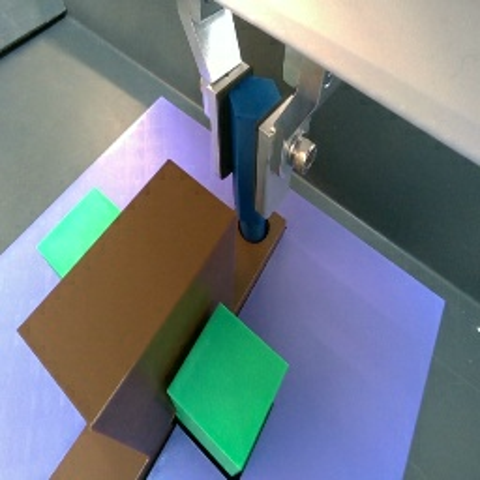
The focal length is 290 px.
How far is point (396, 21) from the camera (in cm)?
6.0
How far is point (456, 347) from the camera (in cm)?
21.9
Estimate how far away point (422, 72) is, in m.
0.060
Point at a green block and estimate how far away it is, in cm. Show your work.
Location: (227, 385)
Opposite edges: (183, 364), (266, 414)
Span in the image = sqrt((266 - 183)^2 + (414 - 364)^2) = 97 px
True span ≈ 3.0 cm
Depth = focal length * true span / span in the image = 290 * 3.0 / 97 = 9.0 cm
